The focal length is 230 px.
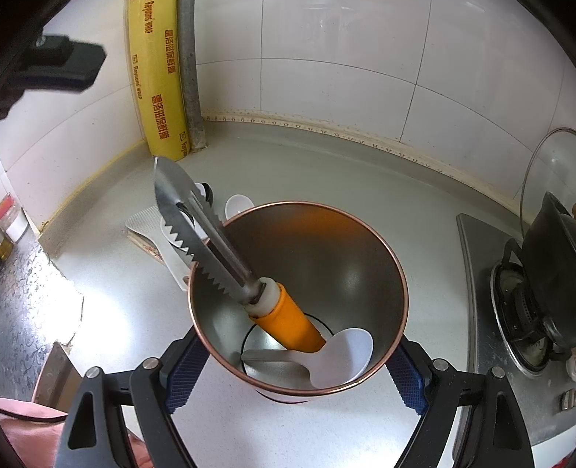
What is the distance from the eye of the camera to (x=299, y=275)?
0.144 meters

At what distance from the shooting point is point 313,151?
0.426 metres

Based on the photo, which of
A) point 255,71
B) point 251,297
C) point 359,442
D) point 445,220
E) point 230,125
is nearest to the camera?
point 251,297

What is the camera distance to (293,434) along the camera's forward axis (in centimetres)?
12.6

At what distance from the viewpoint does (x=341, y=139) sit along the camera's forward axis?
0.394 meters

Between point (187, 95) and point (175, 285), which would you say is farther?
point (187, 95)

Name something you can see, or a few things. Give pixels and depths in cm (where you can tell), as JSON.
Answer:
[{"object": "scaler", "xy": [201, 230]}, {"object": "worktop", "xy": [326, 172], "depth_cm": 37.5}, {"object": "steel holder", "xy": [363, 260], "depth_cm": 11.7}]

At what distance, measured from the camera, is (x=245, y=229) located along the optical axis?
11.7 centimetres

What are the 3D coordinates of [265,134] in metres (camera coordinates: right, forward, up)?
(-0.047, 0.447, 0.213)

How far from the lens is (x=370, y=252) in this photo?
11.2 centimetres

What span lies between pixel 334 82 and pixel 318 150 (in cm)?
14.3

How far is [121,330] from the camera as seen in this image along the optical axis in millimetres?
174

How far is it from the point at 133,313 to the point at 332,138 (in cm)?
42.1

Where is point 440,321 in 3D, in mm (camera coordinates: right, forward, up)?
(170, 196, -93)

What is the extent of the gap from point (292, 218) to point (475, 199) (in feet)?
1.413

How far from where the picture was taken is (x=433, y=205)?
1.102 ft

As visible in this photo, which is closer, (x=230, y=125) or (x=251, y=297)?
(x=251, y=297)

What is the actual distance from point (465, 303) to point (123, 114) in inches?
25.42
